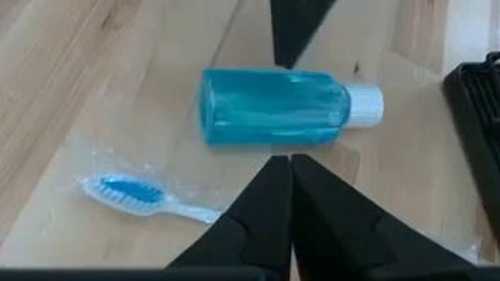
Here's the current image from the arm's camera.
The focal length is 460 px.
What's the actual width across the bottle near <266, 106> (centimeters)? That'd be about 3.4 centimeters.
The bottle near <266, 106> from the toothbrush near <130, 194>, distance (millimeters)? They're about 70 millimeters apart.
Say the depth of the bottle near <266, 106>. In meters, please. About 0.208 meters from the camera.
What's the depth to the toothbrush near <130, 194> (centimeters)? The depth is 17.4 centimeters.
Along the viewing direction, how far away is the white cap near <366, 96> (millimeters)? Its depth is about 232 millimeters.
